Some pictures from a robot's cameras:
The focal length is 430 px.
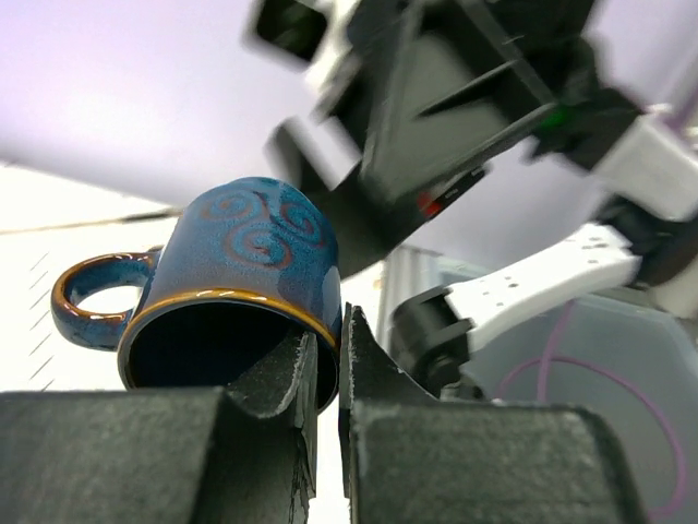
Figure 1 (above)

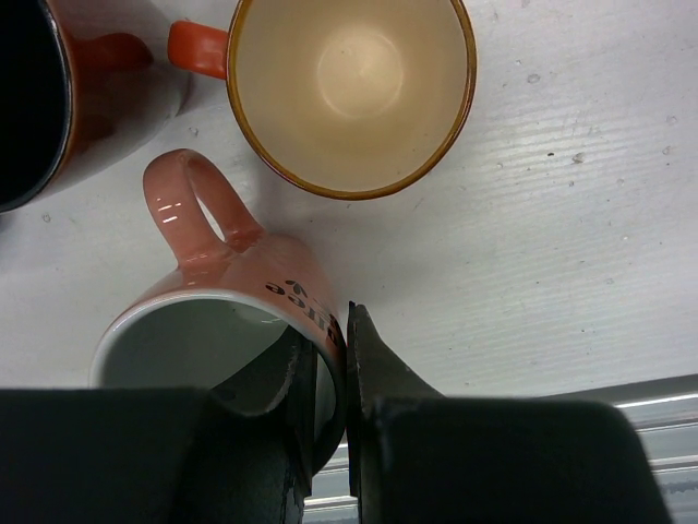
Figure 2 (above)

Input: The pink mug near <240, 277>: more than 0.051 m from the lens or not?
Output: Yes.
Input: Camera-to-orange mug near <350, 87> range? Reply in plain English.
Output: The depth of the orange mug near <350, 87> is 0.155 m.
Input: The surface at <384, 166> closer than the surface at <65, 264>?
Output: Yes.
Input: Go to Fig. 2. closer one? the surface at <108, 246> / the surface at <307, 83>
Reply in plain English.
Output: Of the surface at <108, 246> and the surface at <307, 83>, the lower depth value goes to the surface at <307, 83>.
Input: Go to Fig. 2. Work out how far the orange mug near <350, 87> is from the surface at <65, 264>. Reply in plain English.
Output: The segment joining the orange mug near <350, 87> and the surface at <65, 264> has a length of 0.159 m.
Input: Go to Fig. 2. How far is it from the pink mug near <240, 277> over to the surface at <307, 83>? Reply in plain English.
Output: In the real scene, the pink mug near <240, 277> and the surface at <307, 83> are separated by 0.077 m, point to point.
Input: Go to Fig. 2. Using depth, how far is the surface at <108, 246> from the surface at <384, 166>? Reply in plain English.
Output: The 3D distance between the surface at <108, 246> and the surface at <384, 166> comes to 0.144 m.
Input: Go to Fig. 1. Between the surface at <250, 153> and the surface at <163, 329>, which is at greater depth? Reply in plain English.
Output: Between the surface at <163, 329> and the surface at <250, 153>, the one that lies farther from the camera is the surface at <250, 153>.
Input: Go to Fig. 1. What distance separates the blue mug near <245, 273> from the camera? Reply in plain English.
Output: The z-distance from the camera to the blue mug near <245, 273> is 0.116 m.
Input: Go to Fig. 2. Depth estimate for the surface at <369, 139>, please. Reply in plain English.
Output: The camera sees the surface at <369, 139> at a depth of 0.149 m.
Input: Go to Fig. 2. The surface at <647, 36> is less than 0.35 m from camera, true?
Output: Yes.
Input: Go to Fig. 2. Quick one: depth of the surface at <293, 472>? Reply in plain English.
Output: Along the camera's viewing axis, the surface at <293, 472> is 0.083 m out.
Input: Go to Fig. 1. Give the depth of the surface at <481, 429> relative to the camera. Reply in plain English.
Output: The camera is separated from the surface at <481, 429> by 0.033 m.
